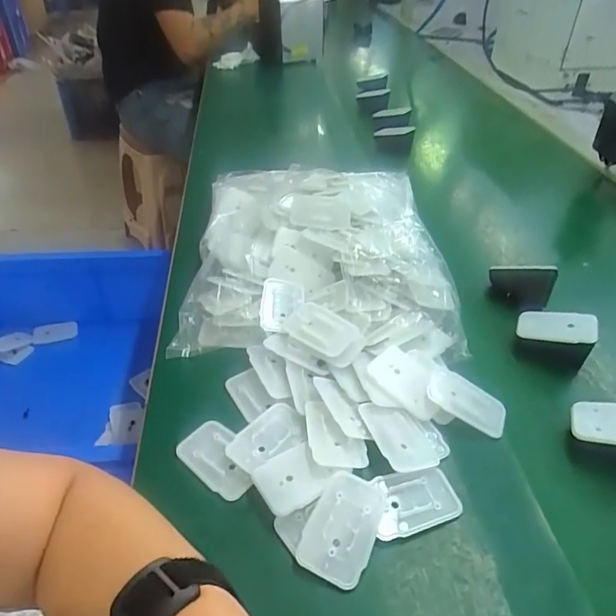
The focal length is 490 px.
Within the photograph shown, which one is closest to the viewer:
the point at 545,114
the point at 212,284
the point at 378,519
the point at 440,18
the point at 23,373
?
the point at 378,519

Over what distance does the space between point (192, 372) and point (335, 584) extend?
0.717 feet

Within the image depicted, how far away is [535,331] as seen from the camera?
0.459 metres

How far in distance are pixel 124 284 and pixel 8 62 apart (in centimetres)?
186.5

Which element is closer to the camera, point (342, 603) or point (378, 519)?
point (342, 603)

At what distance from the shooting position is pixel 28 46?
6.258 ft

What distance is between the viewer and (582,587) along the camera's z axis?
0.311 meters

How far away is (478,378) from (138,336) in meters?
0.589

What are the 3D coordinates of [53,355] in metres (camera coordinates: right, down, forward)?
(-0.417, 0.077, 0.796)

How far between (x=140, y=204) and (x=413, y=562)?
5.095ft

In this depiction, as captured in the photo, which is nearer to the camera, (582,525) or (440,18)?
(582,525)

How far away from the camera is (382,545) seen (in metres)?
0.328

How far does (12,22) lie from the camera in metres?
1.965

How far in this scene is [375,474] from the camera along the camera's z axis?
0.359 meters

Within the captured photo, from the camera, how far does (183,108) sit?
47.64 inches

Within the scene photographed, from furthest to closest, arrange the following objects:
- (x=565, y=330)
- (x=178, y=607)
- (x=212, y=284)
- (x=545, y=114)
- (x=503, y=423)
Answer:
(x=545, y=114) → (x=212, y=284) → (x=565, y=330) → (x=503, y=423) → (x=178, y=607)

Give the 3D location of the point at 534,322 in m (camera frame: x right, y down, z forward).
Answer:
(0.218, 0.014, 0.466)

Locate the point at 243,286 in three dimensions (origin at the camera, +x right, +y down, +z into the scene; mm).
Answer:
(-67, -22, 504)

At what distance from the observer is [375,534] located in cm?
32.9

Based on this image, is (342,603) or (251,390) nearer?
(342,603)

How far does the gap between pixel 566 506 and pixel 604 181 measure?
619 mm

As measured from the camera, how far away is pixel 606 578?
1.043ft

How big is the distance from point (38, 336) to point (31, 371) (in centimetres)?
5.8
